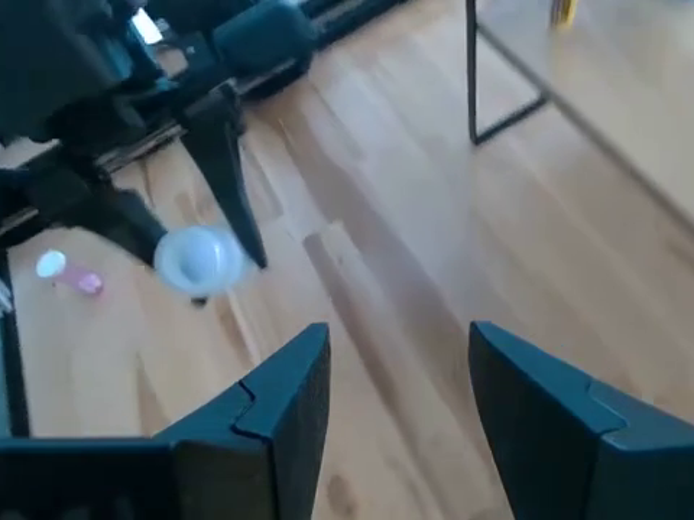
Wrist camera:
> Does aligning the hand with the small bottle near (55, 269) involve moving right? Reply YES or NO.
NO
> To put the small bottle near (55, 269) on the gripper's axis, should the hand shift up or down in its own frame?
down
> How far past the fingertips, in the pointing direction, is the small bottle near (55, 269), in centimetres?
31.2 centimetres
